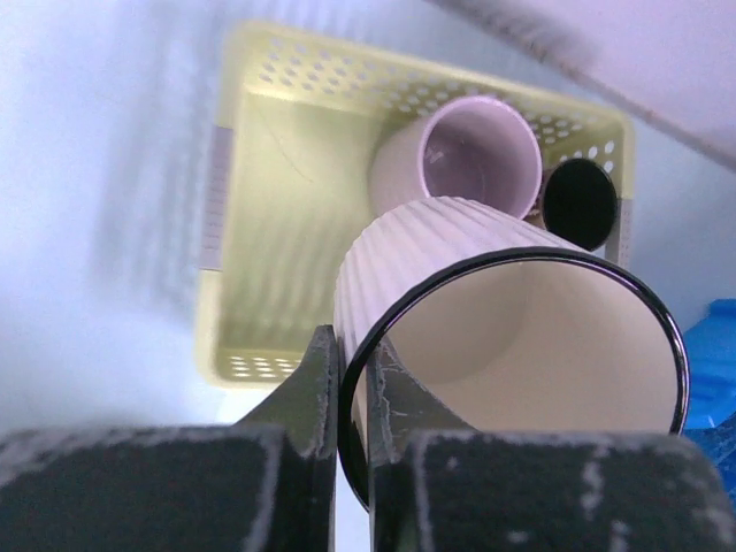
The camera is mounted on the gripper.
real distance pixel (261, 270) to pixel (231, 74) (cm): 14
pixel (261, 270) z-depth (cm): 36
range to pixel (672, 63) (cm): 42
pixel (589, 223) ↔ pixel (672, 63) distance (cm): 19
proximity winner pixel (589, 223) vs pixel (309, 50): pixel (309, 50)
depth of pixel (231, 74) (cm): 28
distance to pixel (731, 82) minus distance to pixel (7, 308) (cm): 11
